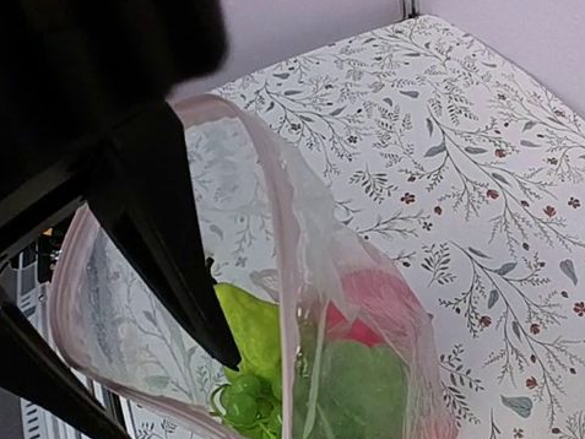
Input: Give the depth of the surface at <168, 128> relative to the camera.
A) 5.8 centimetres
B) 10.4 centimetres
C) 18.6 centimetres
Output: B)
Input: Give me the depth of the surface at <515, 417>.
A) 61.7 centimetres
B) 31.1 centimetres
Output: B)
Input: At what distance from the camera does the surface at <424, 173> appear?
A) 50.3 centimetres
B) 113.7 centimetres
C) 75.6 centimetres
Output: A)
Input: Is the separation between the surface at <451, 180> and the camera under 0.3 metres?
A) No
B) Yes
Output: A)
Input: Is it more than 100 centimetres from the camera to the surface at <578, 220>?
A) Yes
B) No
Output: B)
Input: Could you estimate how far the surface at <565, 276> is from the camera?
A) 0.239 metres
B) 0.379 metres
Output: B)
